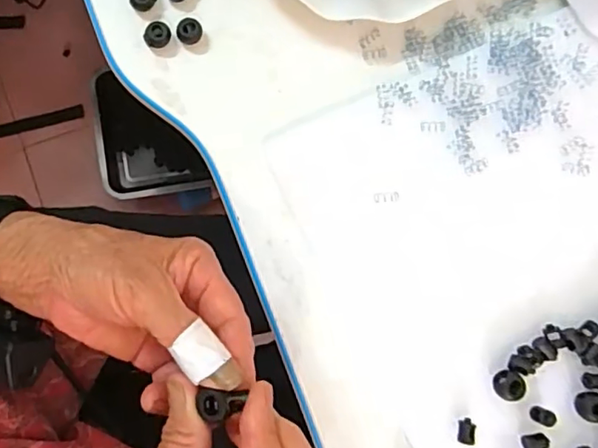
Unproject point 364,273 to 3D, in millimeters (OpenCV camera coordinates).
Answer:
(39, 31, 381)

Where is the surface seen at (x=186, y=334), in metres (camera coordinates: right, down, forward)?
(-0.053, 0.051, 0.258)

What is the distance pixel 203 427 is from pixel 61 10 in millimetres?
973

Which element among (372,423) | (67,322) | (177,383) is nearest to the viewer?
(177,383)

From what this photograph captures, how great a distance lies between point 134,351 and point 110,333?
0.063 ft

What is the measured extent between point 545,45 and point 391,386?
0.26m

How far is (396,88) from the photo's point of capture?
0.39 metres

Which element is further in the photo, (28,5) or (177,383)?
(28,5)

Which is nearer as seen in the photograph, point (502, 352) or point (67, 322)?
point (67, 322)

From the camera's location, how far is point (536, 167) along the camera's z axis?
0.41 m

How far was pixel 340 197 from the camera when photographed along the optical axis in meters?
0.38

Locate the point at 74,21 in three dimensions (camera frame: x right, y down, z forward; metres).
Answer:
(-0.434, -0.393, 0.989)

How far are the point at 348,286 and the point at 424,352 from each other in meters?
0.06

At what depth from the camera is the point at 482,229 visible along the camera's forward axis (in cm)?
39.6

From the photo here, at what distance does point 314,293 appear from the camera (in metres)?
0.38

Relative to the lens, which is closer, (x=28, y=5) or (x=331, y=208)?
(x=331, y=208)

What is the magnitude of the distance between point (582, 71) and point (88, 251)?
0.35m

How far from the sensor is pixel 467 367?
15.16 inches

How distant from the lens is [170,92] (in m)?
0.37

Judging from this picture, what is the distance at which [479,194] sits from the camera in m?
0.40

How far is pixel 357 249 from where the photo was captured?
1.251 feet

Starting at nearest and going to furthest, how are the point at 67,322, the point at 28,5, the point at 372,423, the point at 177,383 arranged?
the point at 177,383
the point at 67,322
the point at 372,423
the point at 28,5

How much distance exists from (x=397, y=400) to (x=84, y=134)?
809 millimetres
